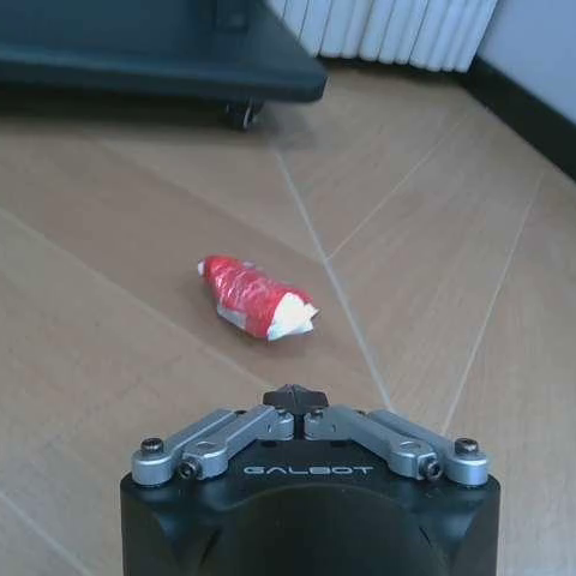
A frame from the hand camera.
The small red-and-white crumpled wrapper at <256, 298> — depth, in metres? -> 0.329 metres
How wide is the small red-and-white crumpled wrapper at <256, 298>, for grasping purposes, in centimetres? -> 4.2 centimetres
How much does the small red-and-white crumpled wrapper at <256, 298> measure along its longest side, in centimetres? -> 9.7 centimetres
